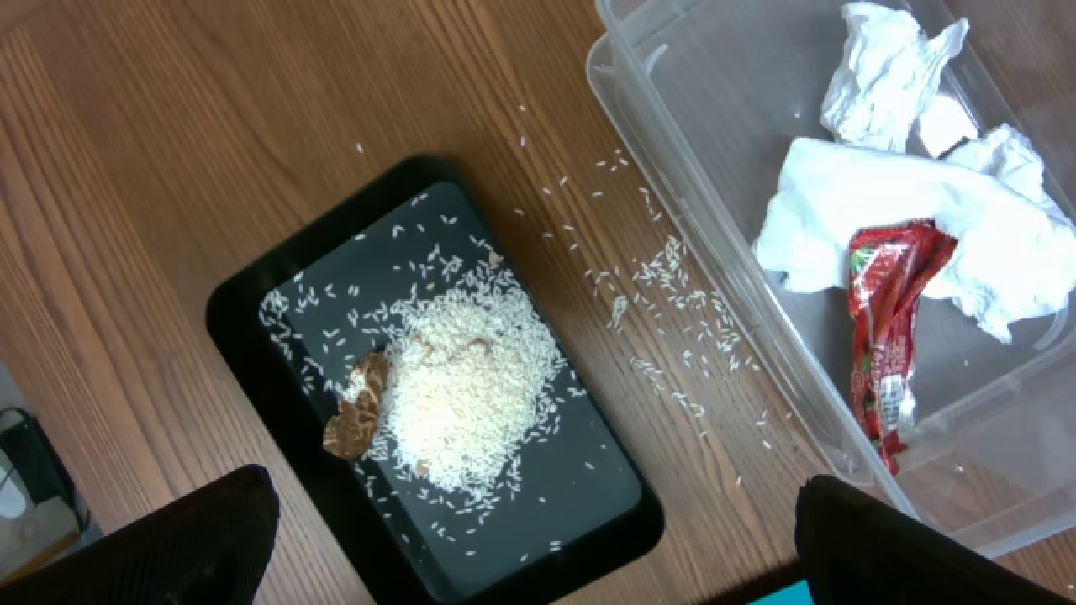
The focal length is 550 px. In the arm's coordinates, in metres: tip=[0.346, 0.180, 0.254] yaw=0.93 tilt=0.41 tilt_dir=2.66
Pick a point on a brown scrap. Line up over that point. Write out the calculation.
Brown scrap: pixel (357, 412)
Spot straight below the gripper: (566, 335)
Error right in the image ≈ -0.132 m
Error up in the image ≈ -0.050 m
Image right, in the arm's axes = (cos(yaw), sin(yaw)) = (cos(0.93), sin(0.93)) = (0.598, 0.802)
Image up, in the arm's axes = (-sin(yaw), cos(yaw)) = (-0.802, 0.598)
Move = error right × image right + error up × image up = -0.132 × (0.598, 0.802) + (-0.050) × (-0.802, 0.598) = (-0.039, -0.136) m
Target = tip + move = (0.346, 0.180) + (-0.039, -0.136) = (0.307, 0.044) m
Distance to move = √((-0.039)² + (-0.136)²) = 0.141 m
Already lined up (within 0.02 m)? 0.141 ≥ 0.02, so no
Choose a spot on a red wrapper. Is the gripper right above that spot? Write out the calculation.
Red wrapper: pixel (883, 320)
Spot straight below the gripper: (566, 335)
Error right in the image ≈ 0.174 m
Error up in the image ≈ 0.015 m
Image right, in the arm's axes = (cos(yaw), sin(yaw)) = (cos(0.93), sin(0.93)) = (0.598, 0.802)
Image up, in the arm's axes = (-sin(yaw), cos(yaw)) = (-0.802, 0.598)
Move = error right × image right + error up × image up = 0.174 × (0.598, 0.802) + 0.015 × (-0.802, 0.598) = (0.092, 0.149) m
Target = tip + move = (0.346, 0.180) + (0.092, 0.149) = (0.438, 0.329) m
Distance to move = √(0.092² + 0.149²) = 0.175 m
Lined up (within 0.02 m)? 0.175 ≥ 0.02, so no
